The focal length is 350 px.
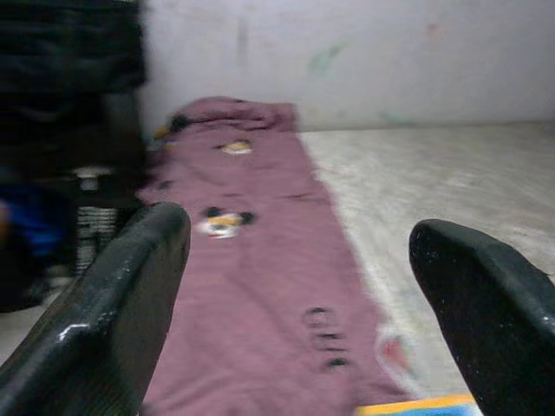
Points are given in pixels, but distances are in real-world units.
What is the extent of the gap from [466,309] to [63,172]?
3.781ft

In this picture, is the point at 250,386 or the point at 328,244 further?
the point at 328,244

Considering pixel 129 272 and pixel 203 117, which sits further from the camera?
pixel 203 117

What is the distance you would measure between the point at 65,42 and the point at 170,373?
81.9 cm

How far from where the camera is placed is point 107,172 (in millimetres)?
1056

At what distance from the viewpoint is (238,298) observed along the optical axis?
580mm

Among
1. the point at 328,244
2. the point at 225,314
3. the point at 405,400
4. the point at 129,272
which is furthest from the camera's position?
the point at 328,244

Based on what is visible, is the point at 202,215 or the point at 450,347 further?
the point at 202,215

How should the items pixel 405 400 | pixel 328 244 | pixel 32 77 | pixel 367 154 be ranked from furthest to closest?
1. pixel 367 154
2. pixel 32 77
3. pixel 328 244
4. pixel 405 400

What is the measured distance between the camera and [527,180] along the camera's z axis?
1.045 m

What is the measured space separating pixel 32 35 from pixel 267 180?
657mm

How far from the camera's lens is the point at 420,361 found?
49.6cm

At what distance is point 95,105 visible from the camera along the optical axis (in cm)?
94.4

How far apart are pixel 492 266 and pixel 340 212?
80.0 cm

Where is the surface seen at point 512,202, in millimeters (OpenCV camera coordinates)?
(615, -12, 917)

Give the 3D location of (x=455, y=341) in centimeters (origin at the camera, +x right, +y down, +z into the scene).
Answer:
(4.1, 3.2, 8.2)

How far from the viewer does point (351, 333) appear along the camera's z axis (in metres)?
0.506

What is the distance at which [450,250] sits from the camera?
8.3 cm

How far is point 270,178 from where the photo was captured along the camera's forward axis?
38.08 inches

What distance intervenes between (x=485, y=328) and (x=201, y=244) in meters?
0.681

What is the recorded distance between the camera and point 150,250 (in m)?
0.073

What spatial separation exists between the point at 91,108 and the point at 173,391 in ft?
2.627

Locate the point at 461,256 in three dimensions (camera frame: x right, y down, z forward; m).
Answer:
(0.041, 0.011, 0.078)
